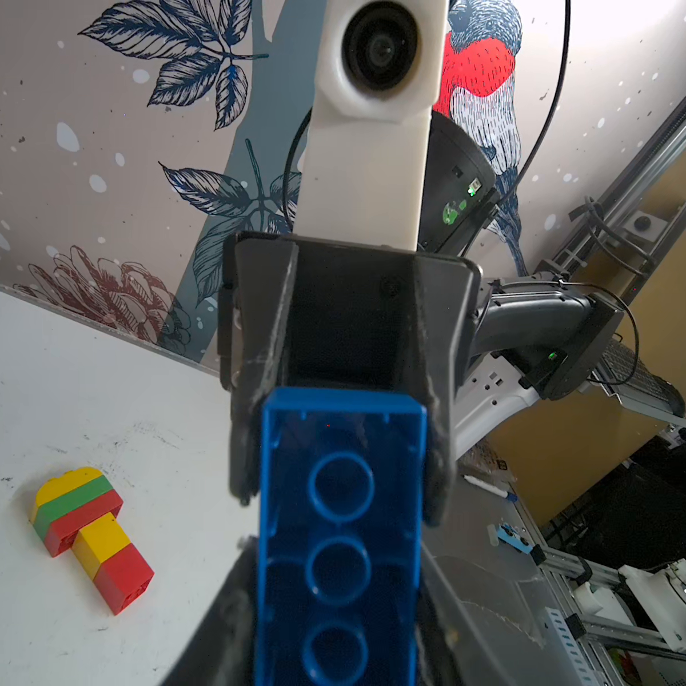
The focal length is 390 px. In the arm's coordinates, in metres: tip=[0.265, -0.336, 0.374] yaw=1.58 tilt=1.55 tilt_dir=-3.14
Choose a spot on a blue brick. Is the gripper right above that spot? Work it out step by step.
Blue brick: at (343, 441)
Where the gripper would land: (332, 553)
Error right in the image ≈ -0.015 m, after correcting for the viewing angle (in raw pixels, the point is right of the landing spot)
Error up in the image ≈ -0.002 m
Image right, in the arm's axes = (cos(yaw), sin(yaw)) = (cos(1.58), sin(1.58)) = (-0.009, 1.000)
Image up, in the arm's axes = (-sin(yaw), cos(yaw)) = (-1.000, -0.009)
Move = error right × image right + error up × image up = -0.015 × (-0.009, 1.000) + (-0.002) × (-1.000, -0.009) = (0.002, -0.015) m
New position = tip + move = (0.265, -0.336) + (0.002, -0.015) = (0.267, -0.351) m
Length of the move = √(0.002² + (-0.015)²) = 0.015 m
Lined up (within 0.02 m)? 0.015 < 0.02, so yes
